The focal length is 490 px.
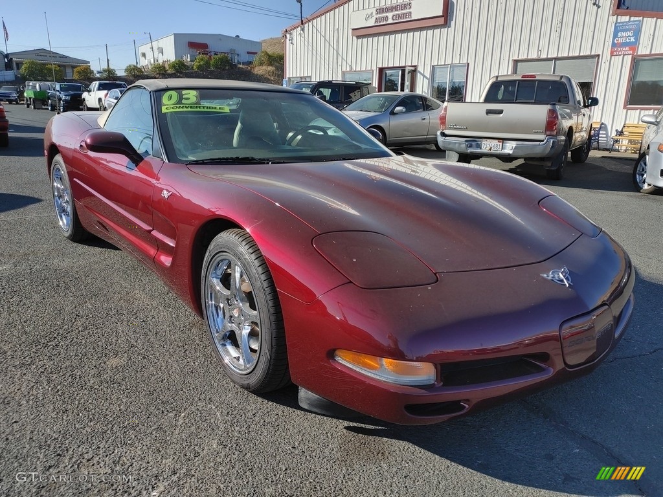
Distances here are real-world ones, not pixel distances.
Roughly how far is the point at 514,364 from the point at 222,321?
131 centimetres

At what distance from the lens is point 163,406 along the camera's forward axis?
2.08m

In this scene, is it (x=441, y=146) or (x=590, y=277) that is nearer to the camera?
(x=590, y=277)

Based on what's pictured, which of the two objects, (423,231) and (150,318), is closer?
(423,231)

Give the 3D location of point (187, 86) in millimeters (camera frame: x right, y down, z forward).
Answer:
(-915, -1031, 3123)

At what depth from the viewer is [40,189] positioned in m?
6.40

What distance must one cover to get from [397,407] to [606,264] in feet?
3.87

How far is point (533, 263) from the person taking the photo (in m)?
1.92

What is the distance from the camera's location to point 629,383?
7.64 feet

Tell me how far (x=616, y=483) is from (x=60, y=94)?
2954cm

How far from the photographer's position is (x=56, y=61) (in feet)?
232

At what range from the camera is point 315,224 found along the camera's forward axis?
1929 millimetres

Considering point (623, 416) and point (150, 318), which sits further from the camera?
point (150, 318)

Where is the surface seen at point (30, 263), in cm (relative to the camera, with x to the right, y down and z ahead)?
(-226, 11, 370)

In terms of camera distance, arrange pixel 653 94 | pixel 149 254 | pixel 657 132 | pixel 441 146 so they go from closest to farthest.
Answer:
1. pixel 149 254
2. pixel 657 132
3. pixel 441 146
4. pixel 653 94

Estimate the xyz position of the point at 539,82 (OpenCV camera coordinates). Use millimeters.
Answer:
(3810, -3049, 9023)

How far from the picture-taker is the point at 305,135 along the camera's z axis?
3172 millimetres

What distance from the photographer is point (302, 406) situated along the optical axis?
1.86m

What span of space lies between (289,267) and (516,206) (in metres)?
1.28

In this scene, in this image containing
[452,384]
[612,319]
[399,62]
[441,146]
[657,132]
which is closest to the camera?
[452,384]

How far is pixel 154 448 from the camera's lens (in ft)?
5.99

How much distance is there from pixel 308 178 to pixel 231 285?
65 centimetres

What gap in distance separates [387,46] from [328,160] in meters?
16.4
